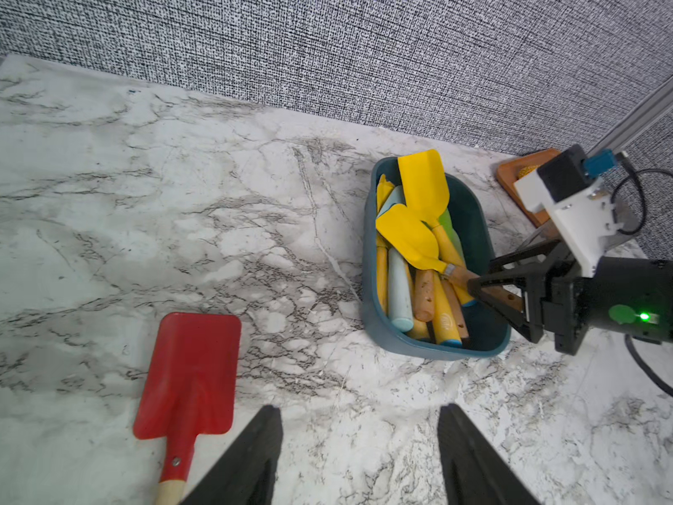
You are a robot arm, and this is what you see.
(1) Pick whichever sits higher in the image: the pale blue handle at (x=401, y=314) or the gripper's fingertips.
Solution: In the image, the pale blue handle at (x=401, y=314) appears higher than the gripper's fingertips.
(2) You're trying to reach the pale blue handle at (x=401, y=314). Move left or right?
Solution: Hmm, right.
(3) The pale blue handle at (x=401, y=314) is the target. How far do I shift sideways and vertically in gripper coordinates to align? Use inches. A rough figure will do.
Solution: It's 2 inches to the right and 3 inches down in the gripper's frame.
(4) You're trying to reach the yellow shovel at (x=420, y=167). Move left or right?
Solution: Hmm, right.
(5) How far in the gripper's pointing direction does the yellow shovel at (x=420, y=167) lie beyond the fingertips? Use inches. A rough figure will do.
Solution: Close to 12 inches.
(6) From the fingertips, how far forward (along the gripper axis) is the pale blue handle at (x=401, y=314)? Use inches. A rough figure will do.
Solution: About 6 inches along the axis.
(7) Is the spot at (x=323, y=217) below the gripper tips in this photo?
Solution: No.
